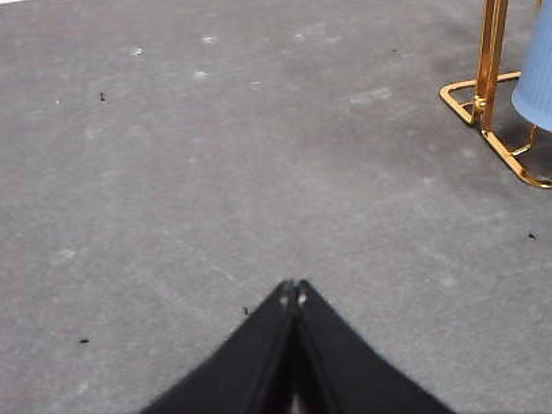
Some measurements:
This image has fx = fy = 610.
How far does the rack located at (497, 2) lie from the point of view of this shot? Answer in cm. 34.4
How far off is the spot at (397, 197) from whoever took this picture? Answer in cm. 34.1
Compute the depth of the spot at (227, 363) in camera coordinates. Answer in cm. 9.5
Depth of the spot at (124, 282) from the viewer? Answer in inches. 12.1
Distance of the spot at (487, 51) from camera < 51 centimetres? yes
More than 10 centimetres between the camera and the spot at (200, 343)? yes
